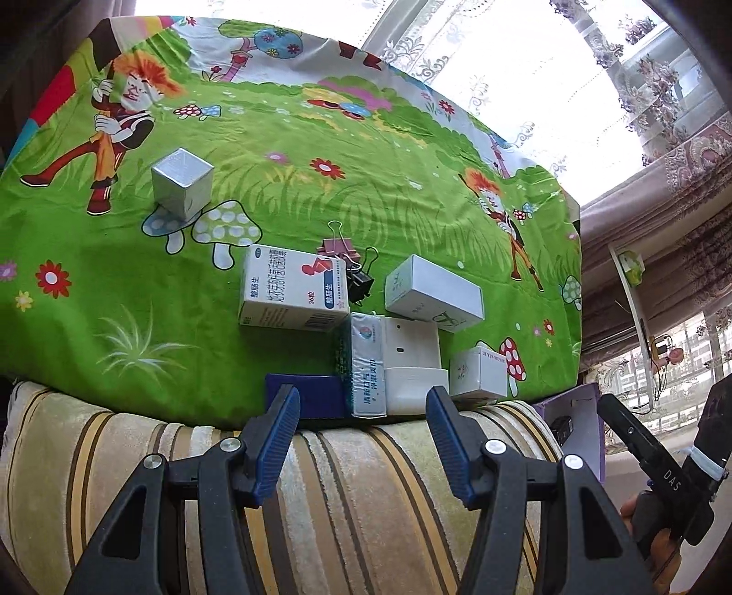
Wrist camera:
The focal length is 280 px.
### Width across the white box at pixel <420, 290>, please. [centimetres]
4.8 centimetres wide.

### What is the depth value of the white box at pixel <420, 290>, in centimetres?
Estimated at 21.5 centimetres.

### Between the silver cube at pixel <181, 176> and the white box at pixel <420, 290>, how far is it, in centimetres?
approx 20.3 centimetres

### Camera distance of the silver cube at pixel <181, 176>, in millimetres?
Looks like 156 millimetres.

